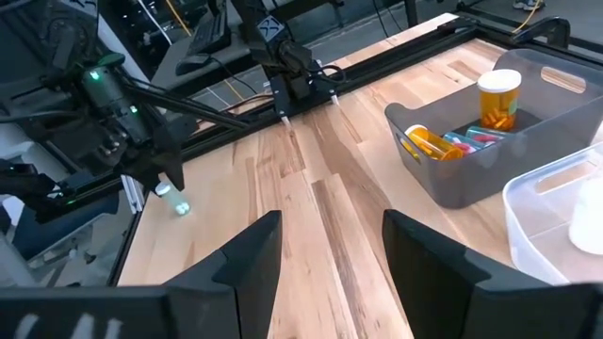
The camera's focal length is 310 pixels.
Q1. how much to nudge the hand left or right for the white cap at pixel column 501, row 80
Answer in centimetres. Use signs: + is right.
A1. 23

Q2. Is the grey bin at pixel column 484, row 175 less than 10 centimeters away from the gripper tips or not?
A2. no

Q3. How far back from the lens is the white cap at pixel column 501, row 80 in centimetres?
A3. 37

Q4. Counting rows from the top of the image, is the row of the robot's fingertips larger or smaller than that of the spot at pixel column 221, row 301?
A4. smaller

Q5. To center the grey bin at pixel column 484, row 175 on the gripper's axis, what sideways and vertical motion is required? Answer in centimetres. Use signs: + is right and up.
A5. [17, -6]

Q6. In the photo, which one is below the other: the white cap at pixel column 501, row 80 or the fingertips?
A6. the fingertips

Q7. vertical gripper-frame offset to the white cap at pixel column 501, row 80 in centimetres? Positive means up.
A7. 3

